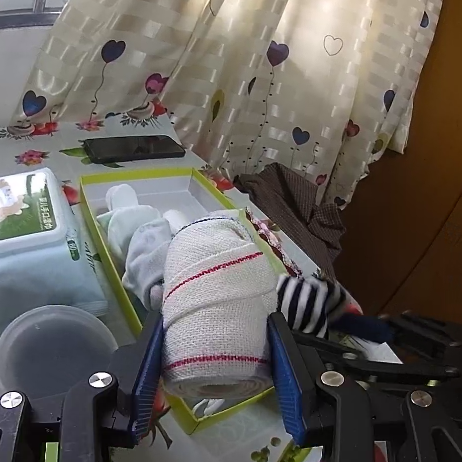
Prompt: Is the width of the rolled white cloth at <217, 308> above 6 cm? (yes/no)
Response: No.

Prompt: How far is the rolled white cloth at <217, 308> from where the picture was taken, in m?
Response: ~0.103 m.

